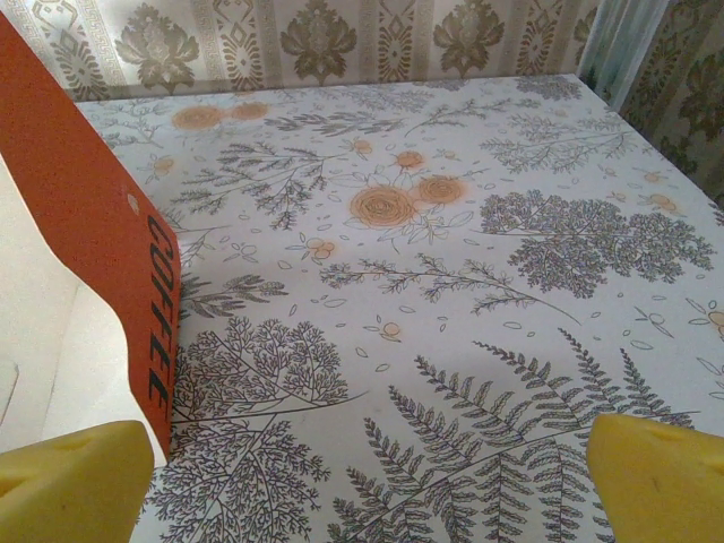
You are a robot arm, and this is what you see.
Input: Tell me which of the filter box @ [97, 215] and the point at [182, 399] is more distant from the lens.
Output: point at [182, 399]
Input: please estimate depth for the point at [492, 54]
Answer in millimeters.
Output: 433
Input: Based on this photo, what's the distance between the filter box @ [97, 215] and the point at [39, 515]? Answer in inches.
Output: 4.7
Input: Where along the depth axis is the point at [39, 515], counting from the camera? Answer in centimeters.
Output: 6.3
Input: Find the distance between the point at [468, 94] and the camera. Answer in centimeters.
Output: 38.2
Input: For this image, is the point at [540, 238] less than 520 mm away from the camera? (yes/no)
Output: yes
